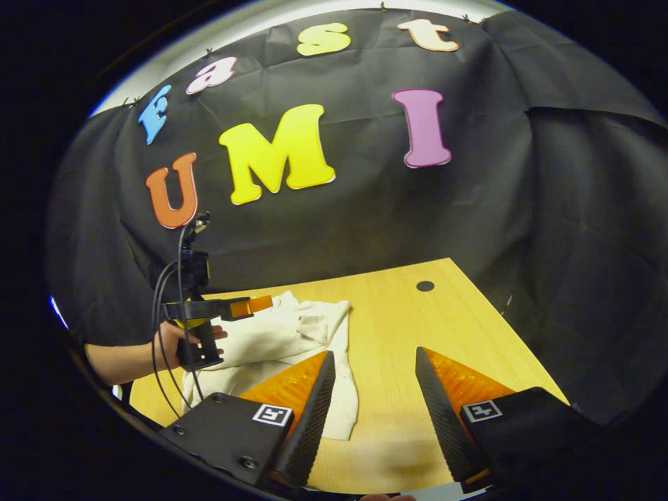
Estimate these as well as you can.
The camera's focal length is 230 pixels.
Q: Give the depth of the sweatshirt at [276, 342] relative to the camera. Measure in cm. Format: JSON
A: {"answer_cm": 49.4}
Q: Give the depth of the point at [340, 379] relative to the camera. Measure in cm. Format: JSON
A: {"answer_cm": 37.1}
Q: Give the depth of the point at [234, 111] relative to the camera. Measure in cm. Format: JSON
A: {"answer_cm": 57.8}
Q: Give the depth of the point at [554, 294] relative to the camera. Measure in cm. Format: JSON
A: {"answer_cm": 46.1}
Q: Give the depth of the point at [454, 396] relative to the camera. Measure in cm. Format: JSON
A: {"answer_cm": 7.1}
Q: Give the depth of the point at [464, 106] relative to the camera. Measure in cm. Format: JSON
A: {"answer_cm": 50.0}
